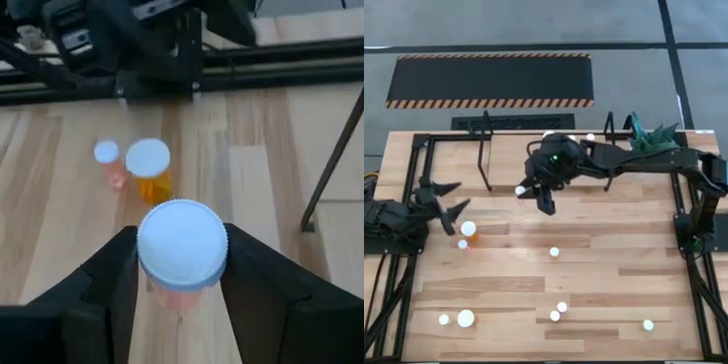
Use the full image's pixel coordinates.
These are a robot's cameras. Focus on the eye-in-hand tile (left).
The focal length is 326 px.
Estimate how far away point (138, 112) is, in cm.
47.2
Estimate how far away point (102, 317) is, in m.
0.062
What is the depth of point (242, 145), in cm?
40.5
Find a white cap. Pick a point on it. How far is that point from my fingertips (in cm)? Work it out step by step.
Where the fingertips would meet: at (175, 238), depth ≈ 10.9 cm
White cap: at (181, 243), depth ≈ 9.2 cm
Forward = object depth − fingertip depth = 9.2 − 10.9 = -1.7 cm
Right of the fingertips ≈ 0.0 cm
Down from the fingertips ≈ -0.2 cm
Total distance = √(forward² + right² + down²) = √((-1.7)² + 0.0² + (-0.2)²) = 1.7 cm
